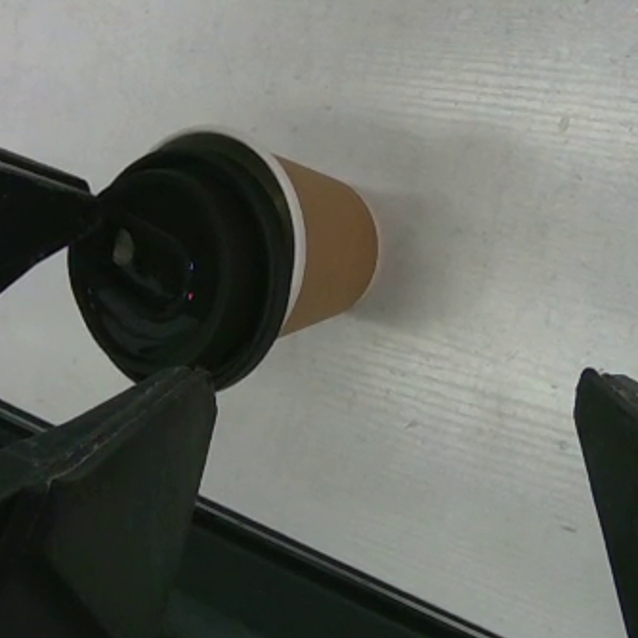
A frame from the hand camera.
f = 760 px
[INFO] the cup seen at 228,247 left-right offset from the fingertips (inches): 2.0 to the left
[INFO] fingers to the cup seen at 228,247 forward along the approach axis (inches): 3.0
